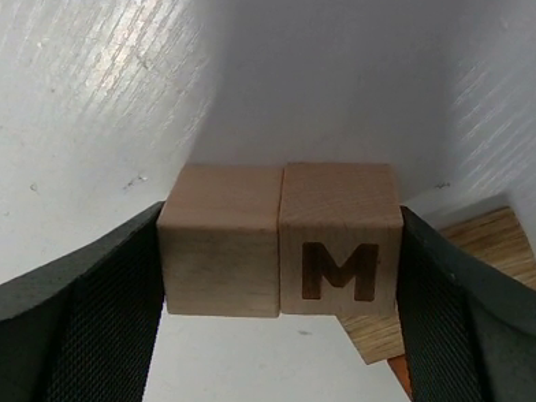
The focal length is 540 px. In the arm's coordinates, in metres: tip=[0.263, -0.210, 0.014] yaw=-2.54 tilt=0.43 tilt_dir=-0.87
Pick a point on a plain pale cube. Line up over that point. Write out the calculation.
Plain pale cube: pixel (219, 238)
Where the gripper would land: (280, 213)
Gap right in the image ≈ -0.012 m
Gap up in the image ≈ 0.007 m (measured parallel to the ground, though from here the point appears below the landing spot)
Image right, in the arm's axes = (cos(yaw), sin(yaw)) = (cos(-2.54), sin(-2.54)) = (-0.824, -0.566)
Image up, in the arm's axes = (-sin(yaw), cos(yaw)) = (0.566, -0.824)
Move = gap right × image right + gap up × image up = -0.012 × (-0.824, -0.566) + 0.007 × (0.566, -0.824) = (0.014, 0.001) m
Target = tip + move = (0.263, -0.210) + (0.014, 0.001) = (0.277, -0.209) m
Distance to move = √(0.014² + 0.001²) = 0.014 m
Lined up already (within 0.02 m)? 0.014 < 0.02, so yes
